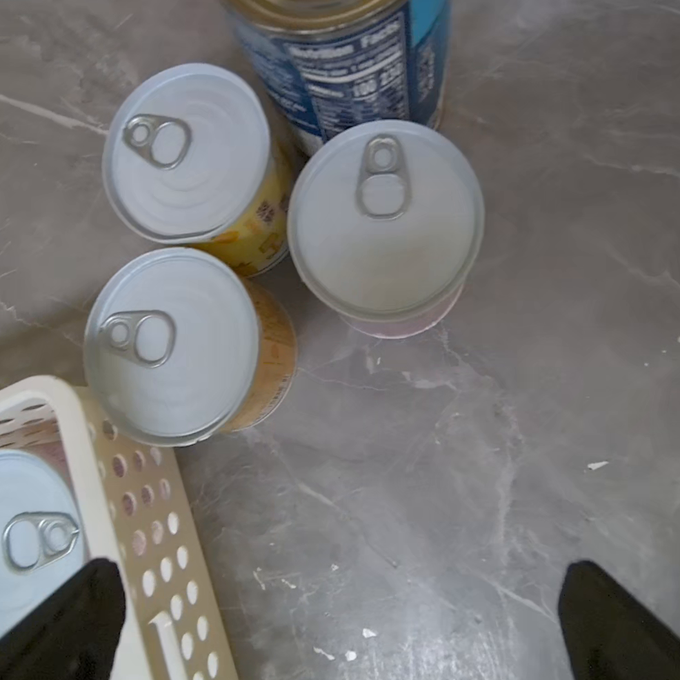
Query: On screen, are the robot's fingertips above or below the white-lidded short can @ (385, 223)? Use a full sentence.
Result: The robot's fingertips appear below the white-lidded short can @ (385, 223) in the image.
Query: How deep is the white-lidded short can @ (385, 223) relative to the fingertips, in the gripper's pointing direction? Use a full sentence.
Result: For the fingertips to be even with the white-lidded short can @ (385, 223), the arm must advance 12 cm.
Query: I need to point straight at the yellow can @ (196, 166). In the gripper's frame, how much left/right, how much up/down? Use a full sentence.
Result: Aligning the claw with the yellow can @ (196, 166) in the gripper's own frame takes 6 cm to the left and 5 cm up.
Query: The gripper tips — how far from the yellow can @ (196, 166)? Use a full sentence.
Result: Measured from the fingertips, the yellow can @ (196, 166) is 16 cm away.
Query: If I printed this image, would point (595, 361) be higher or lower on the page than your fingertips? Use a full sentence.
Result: In the image, point (595, 361) appears higher than the fingertips.
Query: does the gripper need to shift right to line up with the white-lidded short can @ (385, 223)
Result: yes
